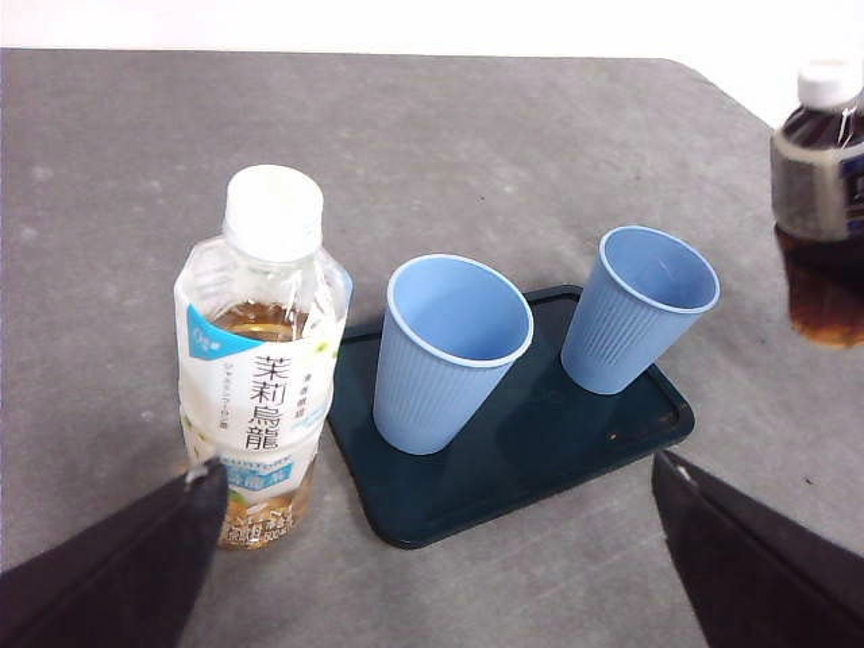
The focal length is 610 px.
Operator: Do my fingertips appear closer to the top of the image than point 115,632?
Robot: yes
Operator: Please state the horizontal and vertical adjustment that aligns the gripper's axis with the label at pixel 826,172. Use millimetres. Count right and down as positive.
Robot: 179, -37
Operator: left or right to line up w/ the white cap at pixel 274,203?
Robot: left
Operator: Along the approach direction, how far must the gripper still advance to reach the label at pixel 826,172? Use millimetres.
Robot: 190
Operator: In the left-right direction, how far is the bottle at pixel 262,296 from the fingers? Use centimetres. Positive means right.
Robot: -6
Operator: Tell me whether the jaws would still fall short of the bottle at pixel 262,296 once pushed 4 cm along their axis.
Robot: yes
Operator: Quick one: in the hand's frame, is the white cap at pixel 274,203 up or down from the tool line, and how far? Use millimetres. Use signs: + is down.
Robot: -39
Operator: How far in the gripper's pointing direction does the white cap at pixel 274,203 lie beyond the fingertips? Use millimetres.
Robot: 93
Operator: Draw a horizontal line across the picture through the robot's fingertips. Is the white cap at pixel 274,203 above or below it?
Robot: above
